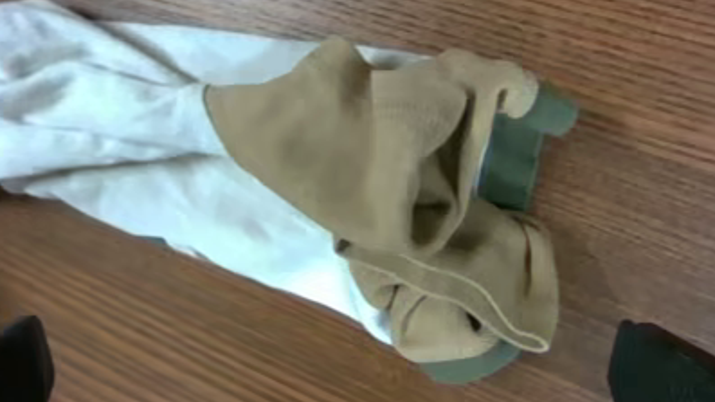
my fingertips and the white cloth at 31,100: how far apart?
7.6 inches
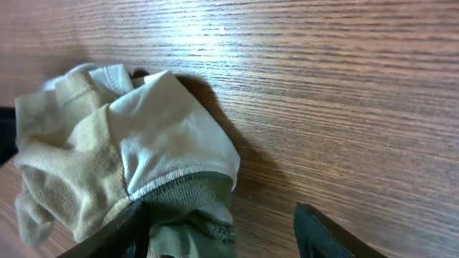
my fingertips and the cloth at 123,143: how far apart?
2.2 inches
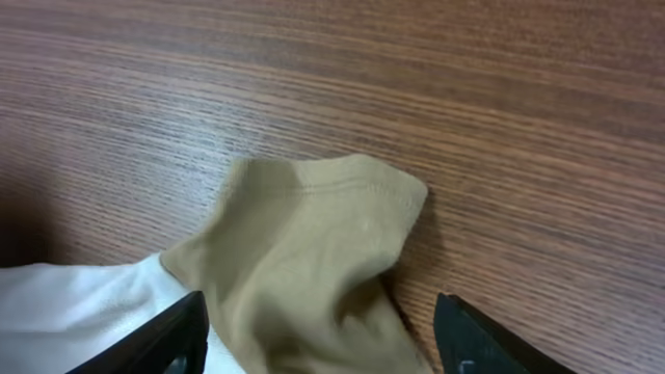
my fingertips and the white cloth at 73,306: how far apart?
4.6 inches
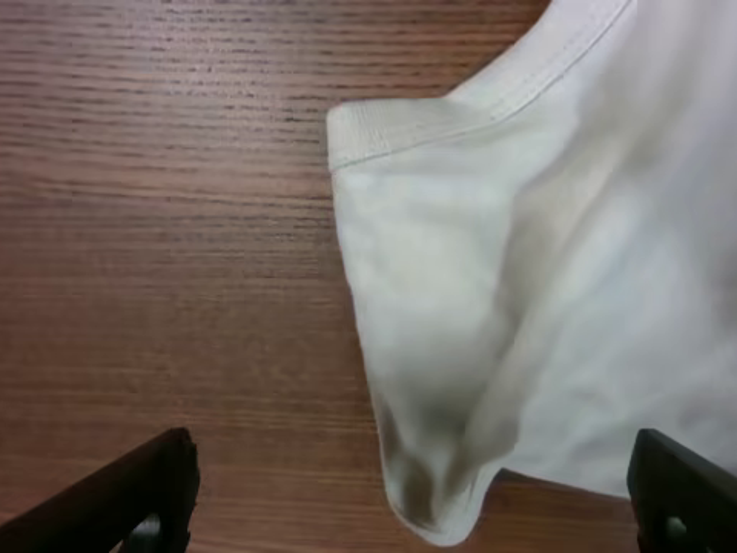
my fingertips and the white cloth at 622,220: how far apart?
3.2 inches
